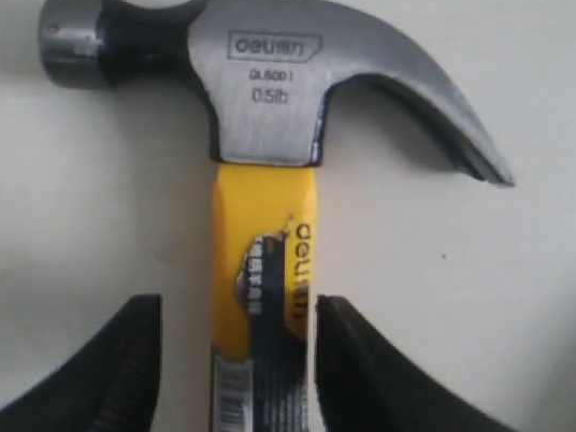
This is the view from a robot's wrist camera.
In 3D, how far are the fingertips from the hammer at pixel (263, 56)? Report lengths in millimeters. Distance is 62 mm.
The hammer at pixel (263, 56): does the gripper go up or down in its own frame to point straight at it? Move up.
